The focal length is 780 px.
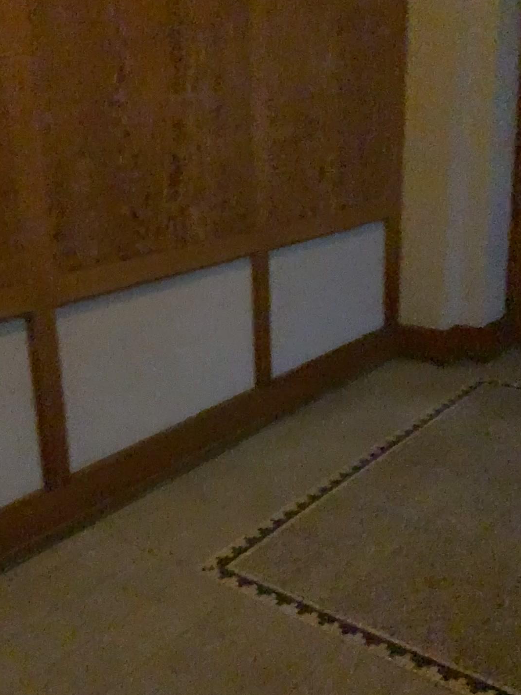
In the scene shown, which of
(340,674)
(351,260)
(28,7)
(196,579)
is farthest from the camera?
(351,260)

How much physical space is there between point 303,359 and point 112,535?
1.53 m

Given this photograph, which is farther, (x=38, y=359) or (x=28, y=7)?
(x=38, y=359)

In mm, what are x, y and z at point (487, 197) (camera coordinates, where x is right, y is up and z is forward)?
(1329, 880, 4633)

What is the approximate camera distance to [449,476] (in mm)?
3343

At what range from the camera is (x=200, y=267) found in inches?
131

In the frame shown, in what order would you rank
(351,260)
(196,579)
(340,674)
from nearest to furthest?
(340,674)
(196,579)
(351,260)

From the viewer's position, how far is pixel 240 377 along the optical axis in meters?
3.69

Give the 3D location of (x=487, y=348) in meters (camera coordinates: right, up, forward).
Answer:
(1.37, 0.00, 4.82)

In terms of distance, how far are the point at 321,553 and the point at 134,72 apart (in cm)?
185

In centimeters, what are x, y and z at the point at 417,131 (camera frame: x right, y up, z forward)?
(89, 122, 444)

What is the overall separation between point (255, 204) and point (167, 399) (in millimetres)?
968

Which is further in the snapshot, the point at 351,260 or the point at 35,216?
the point at 351,260

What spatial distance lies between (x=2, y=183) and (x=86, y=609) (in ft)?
4.53

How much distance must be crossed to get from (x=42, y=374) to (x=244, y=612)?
106cm

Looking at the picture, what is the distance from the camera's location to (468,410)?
403 centimetres

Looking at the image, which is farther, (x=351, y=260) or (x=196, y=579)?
(x=351, y=260)

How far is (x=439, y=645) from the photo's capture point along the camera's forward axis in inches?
91.4

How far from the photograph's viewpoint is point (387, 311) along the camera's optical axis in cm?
476

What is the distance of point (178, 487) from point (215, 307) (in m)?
0.79

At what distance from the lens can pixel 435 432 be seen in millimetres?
3786

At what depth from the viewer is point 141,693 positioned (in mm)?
2142

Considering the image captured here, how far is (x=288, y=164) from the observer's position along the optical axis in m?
3.68
